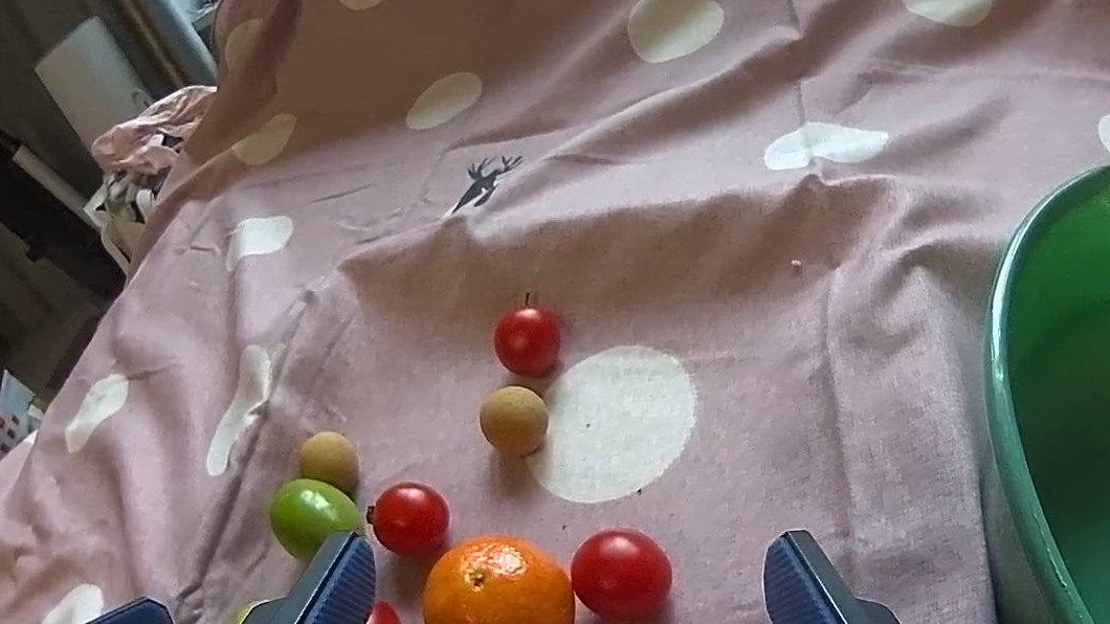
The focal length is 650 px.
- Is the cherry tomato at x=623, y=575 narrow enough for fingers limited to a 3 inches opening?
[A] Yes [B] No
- A
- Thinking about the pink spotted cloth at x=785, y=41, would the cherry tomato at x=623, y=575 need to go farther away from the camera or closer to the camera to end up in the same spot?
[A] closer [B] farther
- B
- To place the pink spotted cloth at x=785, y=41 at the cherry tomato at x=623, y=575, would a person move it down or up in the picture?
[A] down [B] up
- A
